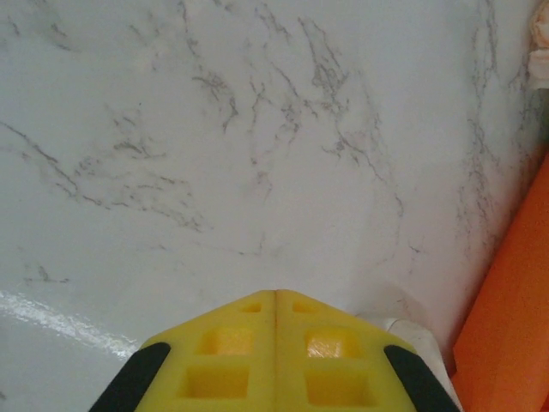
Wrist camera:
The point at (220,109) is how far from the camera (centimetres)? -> 14.5 cm
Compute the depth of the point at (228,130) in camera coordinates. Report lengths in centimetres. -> 15.0 cm
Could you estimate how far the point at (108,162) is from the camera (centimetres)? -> 13.2 cm
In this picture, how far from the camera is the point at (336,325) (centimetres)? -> 7.2 cm
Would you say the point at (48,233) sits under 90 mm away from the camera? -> no
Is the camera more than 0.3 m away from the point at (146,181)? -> no
